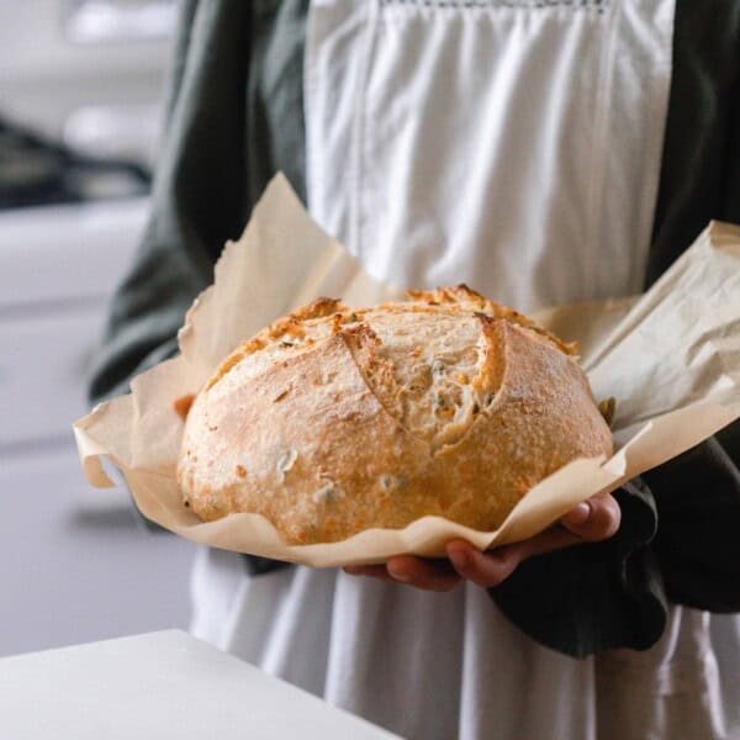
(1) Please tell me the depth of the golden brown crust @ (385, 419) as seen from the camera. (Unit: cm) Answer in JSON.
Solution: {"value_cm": 94.1}
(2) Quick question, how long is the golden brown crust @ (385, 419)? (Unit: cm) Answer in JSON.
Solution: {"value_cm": 21.5}
